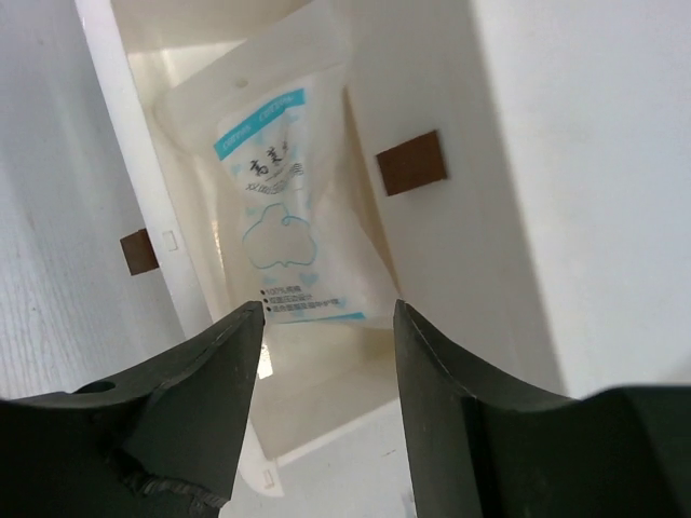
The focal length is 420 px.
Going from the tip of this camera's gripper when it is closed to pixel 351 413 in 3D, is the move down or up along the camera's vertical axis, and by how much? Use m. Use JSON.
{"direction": "down", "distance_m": 0.064}

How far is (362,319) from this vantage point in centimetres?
22.9

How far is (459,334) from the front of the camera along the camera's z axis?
0.620 feet

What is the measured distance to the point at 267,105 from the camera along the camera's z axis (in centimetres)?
21.4

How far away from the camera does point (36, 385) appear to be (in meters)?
0.30

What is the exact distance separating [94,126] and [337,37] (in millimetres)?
217

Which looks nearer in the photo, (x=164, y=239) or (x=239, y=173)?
(x=164, y=239)

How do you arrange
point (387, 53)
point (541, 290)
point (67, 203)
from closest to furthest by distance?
point (541, 290)
point (387, 53)
point (67, 203)

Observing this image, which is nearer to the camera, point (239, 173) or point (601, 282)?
point (601, 282)

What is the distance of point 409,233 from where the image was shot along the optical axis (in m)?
0.20

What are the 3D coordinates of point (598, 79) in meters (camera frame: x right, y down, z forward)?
(0.114, -0.084, 0.188)

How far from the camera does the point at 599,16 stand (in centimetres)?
19.0

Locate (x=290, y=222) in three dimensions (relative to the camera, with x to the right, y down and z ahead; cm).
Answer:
(-2.8, -2.2, 21.6)

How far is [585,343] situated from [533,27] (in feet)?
0.44

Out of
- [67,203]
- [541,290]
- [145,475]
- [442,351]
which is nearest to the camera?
[145,475]

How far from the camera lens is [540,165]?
0.17 metres

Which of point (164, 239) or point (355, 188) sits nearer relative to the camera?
point (164, 239)

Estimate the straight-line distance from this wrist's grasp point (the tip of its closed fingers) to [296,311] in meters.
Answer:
0.09

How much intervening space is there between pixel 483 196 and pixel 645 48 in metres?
0.13

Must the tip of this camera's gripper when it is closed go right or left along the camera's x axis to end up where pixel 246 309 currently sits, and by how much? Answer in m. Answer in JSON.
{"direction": "left", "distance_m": 0.025}

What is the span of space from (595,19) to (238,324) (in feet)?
0.67

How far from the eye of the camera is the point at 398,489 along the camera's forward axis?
408 millimetres

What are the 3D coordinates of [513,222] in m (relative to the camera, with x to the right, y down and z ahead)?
(0.061, -0.016, 0.154)

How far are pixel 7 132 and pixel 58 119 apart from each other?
0.110ft

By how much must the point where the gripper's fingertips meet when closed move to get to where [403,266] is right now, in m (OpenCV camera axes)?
(0.035, -0.016, 0.063)

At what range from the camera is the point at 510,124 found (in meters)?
0.17

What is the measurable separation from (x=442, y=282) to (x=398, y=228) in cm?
3.5
